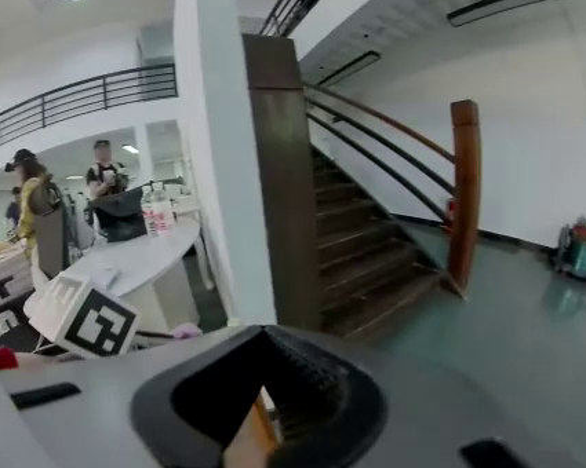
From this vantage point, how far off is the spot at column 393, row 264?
1.35 m

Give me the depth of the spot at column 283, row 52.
0.39 m

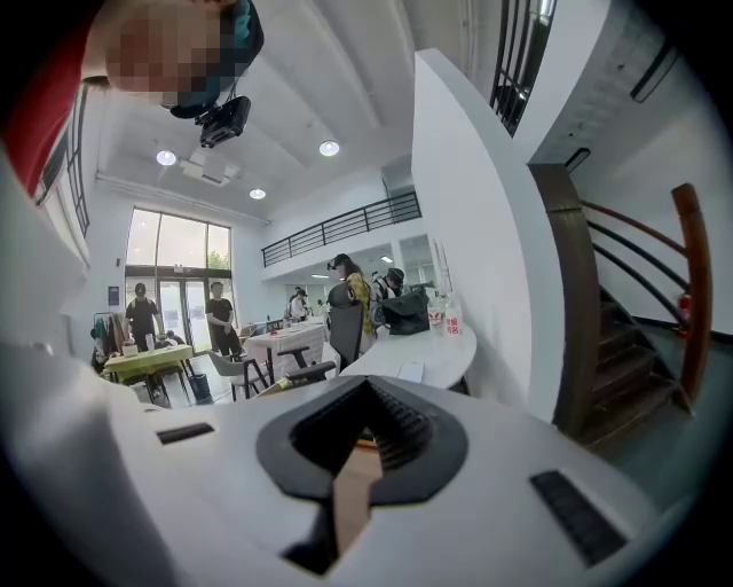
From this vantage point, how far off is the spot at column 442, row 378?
0.41 m

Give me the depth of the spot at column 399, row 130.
3.61 m

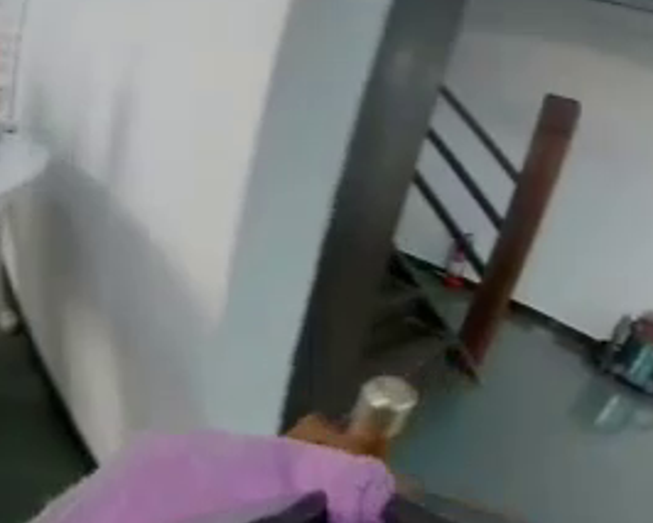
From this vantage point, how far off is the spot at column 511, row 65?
2.39 m

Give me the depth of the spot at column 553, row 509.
0.89 m

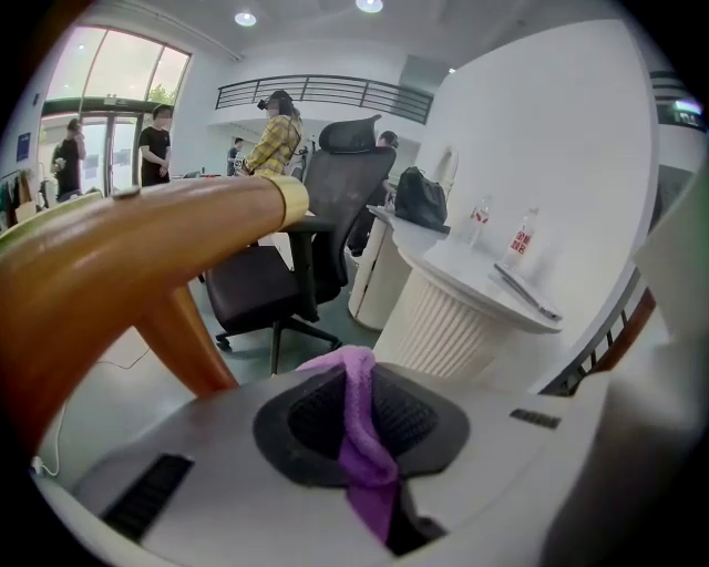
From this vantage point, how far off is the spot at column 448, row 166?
1.25 m

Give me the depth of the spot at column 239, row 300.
0.46 m

